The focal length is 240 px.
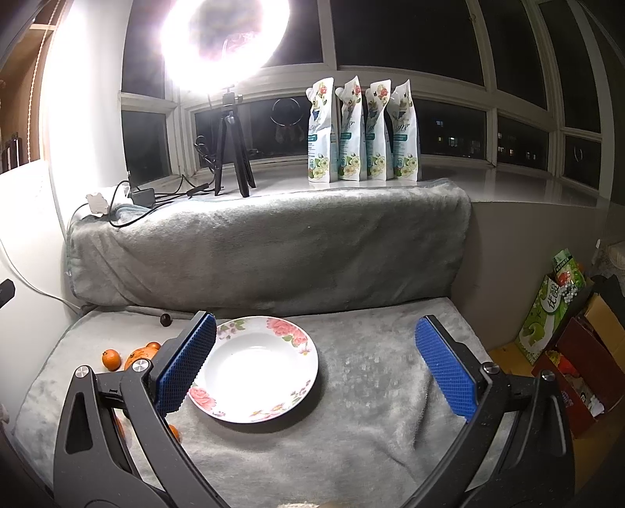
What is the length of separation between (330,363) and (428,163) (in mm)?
876

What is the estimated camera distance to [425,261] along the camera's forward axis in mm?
365

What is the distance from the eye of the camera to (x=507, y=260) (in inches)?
15.43

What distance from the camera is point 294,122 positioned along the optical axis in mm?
1012

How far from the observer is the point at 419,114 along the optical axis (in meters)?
0.96

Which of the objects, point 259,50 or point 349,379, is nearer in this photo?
point 349,379

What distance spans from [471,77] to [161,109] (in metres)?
1.56

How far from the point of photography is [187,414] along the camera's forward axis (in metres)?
0.22

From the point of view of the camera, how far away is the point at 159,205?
1.207 feet

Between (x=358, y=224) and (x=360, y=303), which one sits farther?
(x=360, y=303)

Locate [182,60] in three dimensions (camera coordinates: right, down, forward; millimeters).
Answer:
(-262, -371, 317)

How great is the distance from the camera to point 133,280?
1.195 ft

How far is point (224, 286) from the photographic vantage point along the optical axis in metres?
0.36

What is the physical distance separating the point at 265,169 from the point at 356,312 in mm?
851

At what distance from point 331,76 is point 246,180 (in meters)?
0.79

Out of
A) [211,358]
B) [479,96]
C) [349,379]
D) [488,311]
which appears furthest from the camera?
[479,96]

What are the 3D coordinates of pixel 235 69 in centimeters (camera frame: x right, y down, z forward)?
(-14.2, -32.2, 33.3)

